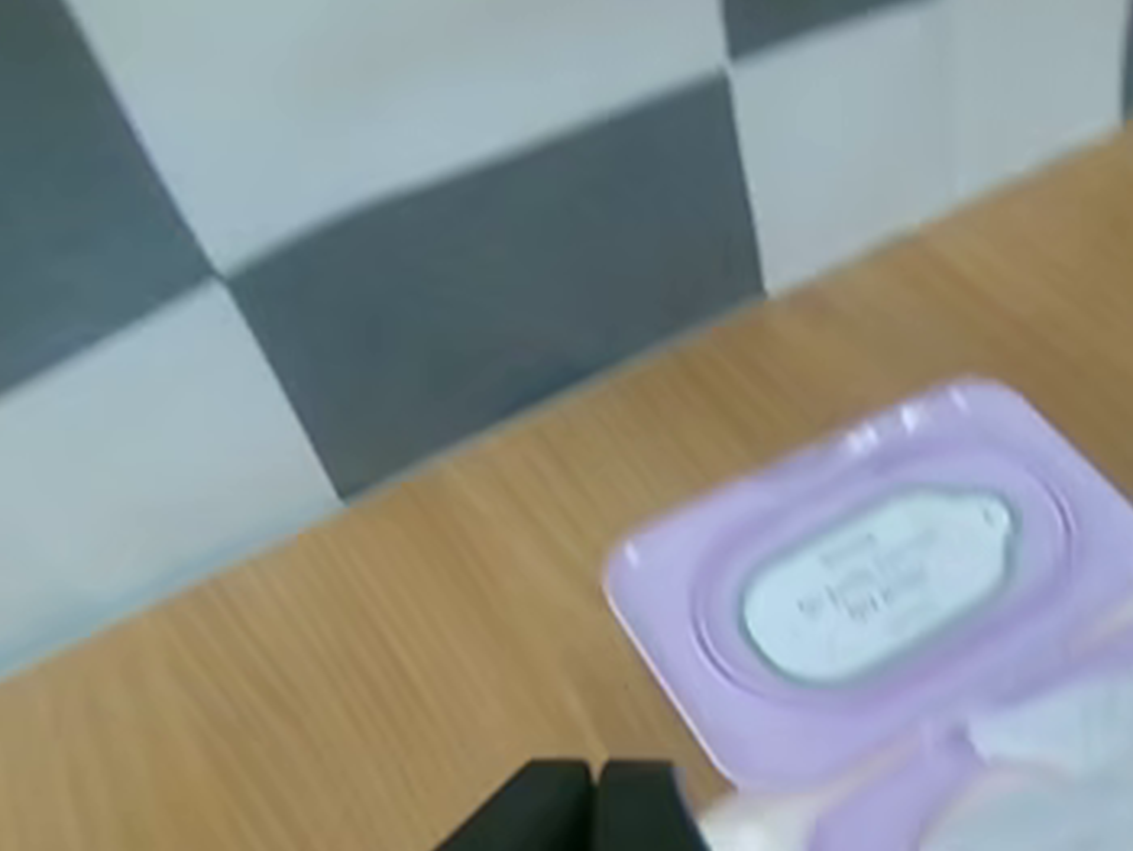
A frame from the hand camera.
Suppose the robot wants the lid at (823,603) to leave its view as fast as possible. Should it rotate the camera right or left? Left.
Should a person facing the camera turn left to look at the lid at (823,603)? Yes.
